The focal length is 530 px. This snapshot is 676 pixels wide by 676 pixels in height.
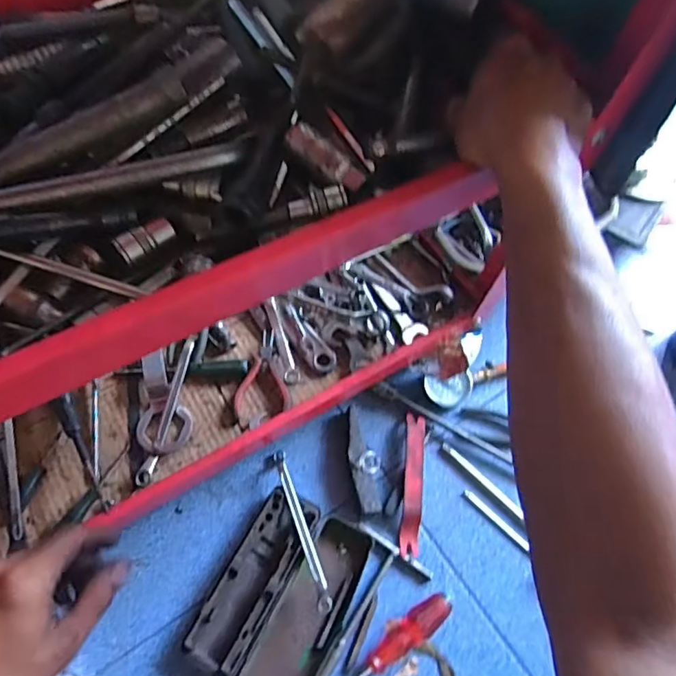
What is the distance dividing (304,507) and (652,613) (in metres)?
0.425

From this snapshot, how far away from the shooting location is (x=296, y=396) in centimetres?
62.0

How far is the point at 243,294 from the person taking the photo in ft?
0.999

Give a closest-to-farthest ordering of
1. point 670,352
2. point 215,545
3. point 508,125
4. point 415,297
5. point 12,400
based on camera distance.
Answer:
point 12,400
point 508,125
point 215,545
point 415,297
point 670,352

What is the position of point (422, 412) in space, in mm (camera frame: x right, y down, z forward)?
(108, 96, 682)

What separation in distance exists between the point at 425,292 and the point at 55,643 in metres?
0.516

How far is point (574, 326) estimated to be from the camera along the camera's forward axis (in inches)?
10.49

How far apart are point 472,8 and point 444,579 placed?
1.830 ft

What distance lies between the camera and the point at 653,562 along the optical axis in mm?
229

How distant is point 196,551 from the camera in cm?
60.5

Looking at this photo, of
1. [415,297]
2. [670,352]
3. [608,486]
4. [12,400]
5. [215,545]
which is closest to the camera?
[608,486]

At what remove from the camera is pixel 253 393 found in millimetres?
623

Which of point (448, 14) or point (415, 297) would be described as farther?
point (415, 297)

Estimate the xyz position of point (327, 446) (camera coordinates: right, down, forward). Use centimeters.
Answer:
(-1.4, 13.6, 66.5)

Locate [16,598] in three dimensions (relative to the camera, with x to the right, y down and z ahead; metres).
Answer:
(-0.186, 0.151, 0.302)

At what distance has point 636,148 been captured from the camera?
383 millimetres

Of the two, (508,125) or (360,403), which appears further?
(360,403)

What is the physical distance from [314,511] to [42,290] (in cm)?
39.7

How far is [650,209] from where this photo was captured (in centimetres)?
83.7

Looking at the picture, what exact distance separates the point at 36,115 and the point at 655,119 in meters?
0.428

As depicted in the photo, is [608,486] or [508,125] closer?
[608,486]

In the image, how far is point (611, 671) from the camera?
0.726 feet

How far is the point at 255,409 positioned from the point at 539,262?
0.411 m
